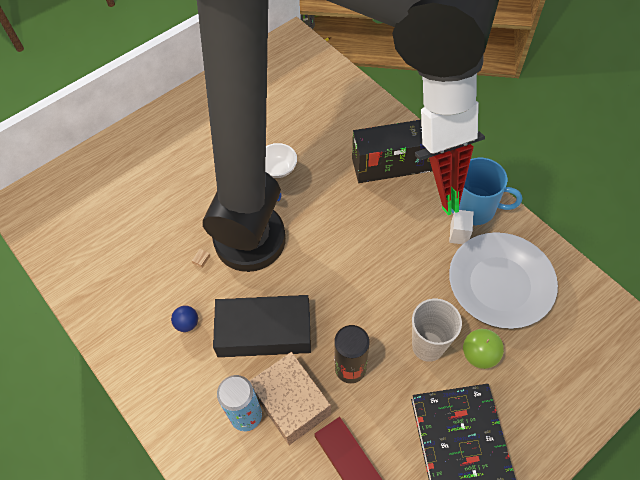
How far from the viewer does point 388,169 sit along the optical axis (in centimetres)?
124.0

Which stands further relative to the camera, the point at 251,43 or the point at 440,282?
the point at 440,282

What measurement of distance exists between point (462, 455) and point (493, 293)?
297mm

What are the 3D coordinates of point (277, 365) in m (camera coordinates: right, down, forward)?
(-0.068, 0.201, 1.018)

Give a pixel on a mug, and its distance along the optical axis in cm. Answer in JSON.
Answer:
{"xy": [486, 184], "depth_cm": 122.6}

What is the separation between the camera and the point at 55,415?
1663mm

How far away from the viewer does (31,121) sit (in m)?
1.22

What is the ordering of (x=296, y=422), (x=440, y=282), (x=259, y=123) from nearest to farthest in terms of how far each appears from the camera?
(x=259, y=123), (x=296, y=422), (x=440, y=282)

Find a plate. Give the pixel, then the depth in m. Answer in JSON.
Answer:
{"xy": [503, 280], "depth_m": 1.146}

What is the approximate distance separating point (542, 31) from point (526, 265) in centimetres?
148.4

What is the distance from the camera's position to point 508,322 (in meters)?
1.09

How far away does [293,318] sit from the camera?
1.07 m

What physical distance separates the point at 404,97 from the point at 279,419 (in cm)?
146.9

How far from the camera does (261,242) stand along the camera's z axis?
45.34 inches

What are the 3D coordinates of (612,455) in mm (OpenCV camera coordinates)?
(727, 535, 1578)

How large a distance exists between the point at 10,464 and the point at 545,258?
138.1 cm

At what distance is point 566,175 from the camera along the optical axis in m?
2.00

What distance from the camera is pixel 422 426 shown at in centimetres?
100.0

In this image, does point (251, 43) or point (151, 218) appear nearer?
point (251, 43)
